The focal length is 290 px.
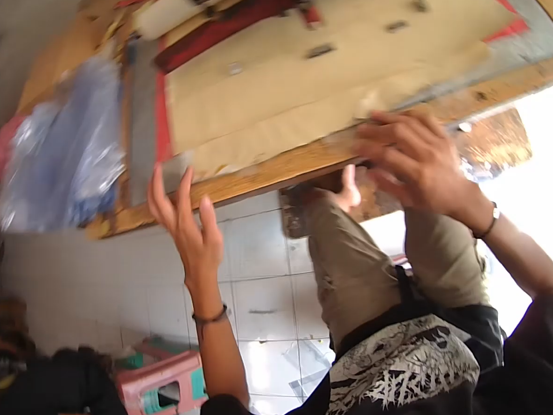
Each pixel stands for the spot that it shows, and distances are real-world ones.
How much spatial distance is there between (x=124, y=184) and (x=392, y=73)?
46.0cm

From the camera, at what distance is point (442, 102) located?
0.900ft

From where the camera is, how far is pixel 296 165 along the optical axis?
33.9 centimetres

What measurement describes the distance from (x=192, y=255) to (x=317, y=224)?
360 millimetres

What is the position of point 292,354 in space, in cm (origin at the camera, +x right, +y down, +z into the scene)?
(9.5, 68.8, 121.9)

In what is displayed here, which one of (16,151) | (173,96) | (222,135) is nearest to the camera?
(222,135)

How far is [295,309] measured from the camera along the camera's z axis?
124.1cm

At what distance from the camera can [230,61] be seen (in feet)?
1.270

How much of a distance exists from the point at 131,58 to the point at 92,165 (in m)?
0.277

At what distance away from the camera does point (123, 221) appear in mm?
441

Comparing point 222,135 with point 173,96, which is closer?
point 222,135

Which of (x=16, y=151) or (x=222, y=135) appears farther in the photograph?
(x=16, y=151)

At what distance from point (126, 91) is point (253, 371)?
1.334 metres

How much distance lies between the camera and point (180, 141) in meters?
0.407

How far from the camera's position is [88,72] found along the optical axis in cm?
41.6

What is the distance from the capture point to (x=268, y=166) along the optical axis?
0.349 meters

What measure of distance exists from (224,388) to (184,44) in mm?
555

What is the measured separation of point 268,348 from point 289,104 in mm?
1225

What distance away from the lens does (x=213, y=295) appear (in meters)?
0.398

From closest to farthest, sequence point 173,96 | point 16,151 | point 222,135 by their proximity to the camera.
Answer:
point 222,135, point 173,96, point 16,151

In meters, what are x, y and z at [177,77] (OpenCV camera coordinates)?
(-0.165, -0.221, 0.432)

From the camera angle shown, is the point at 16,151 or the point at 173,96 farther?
the point at 16,151

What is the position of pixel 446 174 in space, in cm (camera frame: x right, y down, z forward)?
(18.5, -3.0, 26.9)
